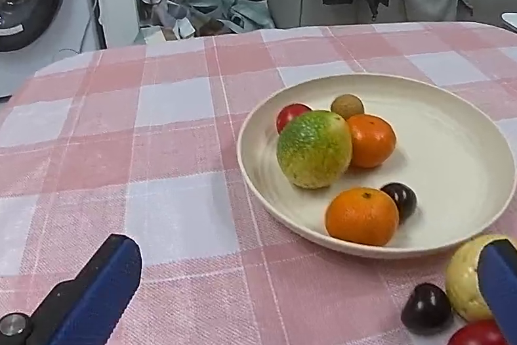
Question: The large yellow-green fruit @ (313, 150): how wide in cm? Answer in a sentence.
Answer: I'd put it at 4.6 cm.

Question: How far off is the cream plate @ (455, 158) from whoever took this picture in cm? Tell me briefly.
Answer: About 29.8 cm.

Question: Out of the large yellow-green fruit @ (313, 150) and the dark cherry @ (426, 313), which one is the farther away? Answer in a sentence.
Answer: It would be the large yellow-green fruit.

